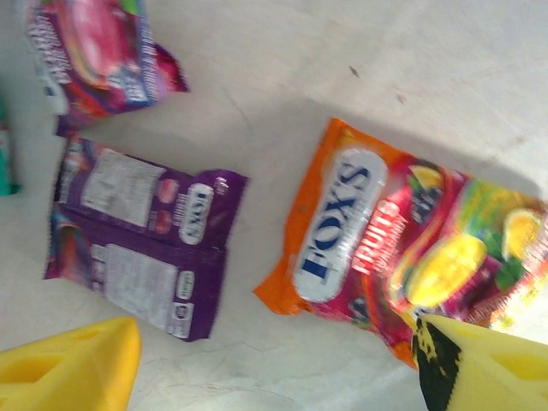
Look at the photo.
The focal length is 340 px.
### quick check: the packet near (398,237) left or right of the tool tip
Right.

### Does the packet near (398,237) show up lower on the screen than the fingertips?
No.

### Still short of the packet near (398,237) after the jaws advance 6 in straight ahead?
No

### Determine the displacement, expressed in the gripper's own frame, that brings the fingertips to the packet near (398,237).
Right 2.9 in; down 1.2 in; forward 4.0 in.

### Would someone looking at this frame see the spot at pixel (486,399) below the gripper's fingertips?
Yes.

